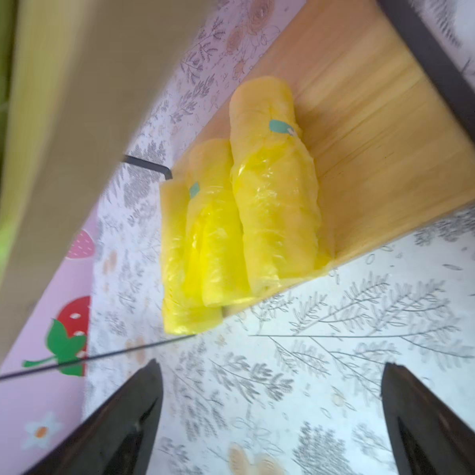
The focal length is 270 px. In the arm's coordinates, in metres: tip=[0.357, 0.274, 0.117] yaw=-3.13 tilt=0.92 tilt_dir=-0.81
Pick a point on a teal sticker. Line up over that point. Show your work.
Teal sticker: at (278, 126)
Spot straight below the gripper: (381, 337)
Gap right in the picture: about -0.041 m
Gap up in the picture: about 0.129 m
Picture right, in the arm's axes = (cos(yaw), sin(yaw)) = (cos(-3.13), sin(-3.13)) = (-1.000, -0.012)
Picture up, in the arm's axes = (-sin(yaw), cos(yaw)) = (0.012, -1.000)
Move = gap right * picture right + gap up * picture up = -0.041 * (-1.000, -0.012) + 0.129 * (0.012, -1.000) = (0.043, -0.129) m
Goal = tip + move = (0.357, 0.274) + (0.043, -0.129) = (0.400, 0.145) m
Distance to move = sqrt(0.043^2 + (-0.129)^2) = 0.136 m
Already lined up (within 0.02 m)? 0.136 >= 0.02, so no
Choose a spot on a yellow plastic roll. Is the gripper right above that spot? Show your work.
Yellow plastic roll: at (185, 319)
Spot straight below the gripper: (381, 337)
Gap right in the picture: about -0.144 m
Gap up in the picture: about 0.002 m
Picture right, in the arm's axes = (cos(yaw), sin(yaw)) = (cos(-3.13), sin(-3.13)) = (-1.000, -0.012)
Picture up, in the arm's axes = (-sin(yaw), cos(yaw)) = (0.012, -1.000)
Move = gap right * picture right + gap up * picture up = -0.144 * (-1.000, -0.012) + 0.002 * (0.012, -1.000) = (0.144, 0.000) m
Goal = tip + move = (0.357, 0.274) + (0.144, 0.000) = (0.501, 0.274) m
Distance to move = sqrt(0.144^2 + 0.000^2) = 0.144 m
Lined up (within 0.02 m)? 0.144 >= 0.02, so no
